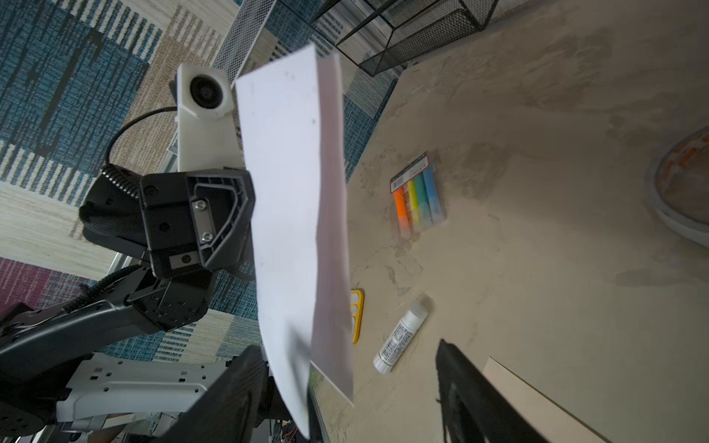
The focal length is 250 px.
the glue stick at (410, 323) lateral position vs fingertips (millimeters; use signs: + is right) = 80
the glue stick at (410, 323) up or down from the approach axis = down
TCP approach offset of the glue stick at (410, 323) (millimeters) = 170
